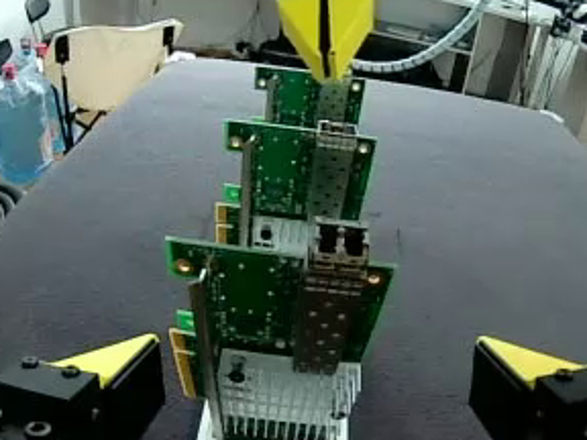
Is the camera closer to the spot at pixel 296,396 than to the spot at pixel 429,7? yes
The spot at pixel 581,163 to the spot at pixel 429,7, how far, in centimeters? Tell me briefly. Close to 240.0cm.
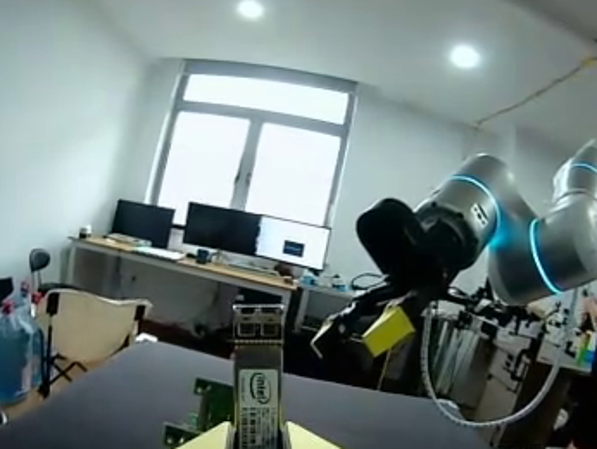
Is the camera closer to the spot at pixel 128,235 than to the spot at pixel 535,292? no
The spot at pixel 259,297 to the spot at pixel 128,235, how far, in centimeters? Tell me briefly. Close to 147.3cm.
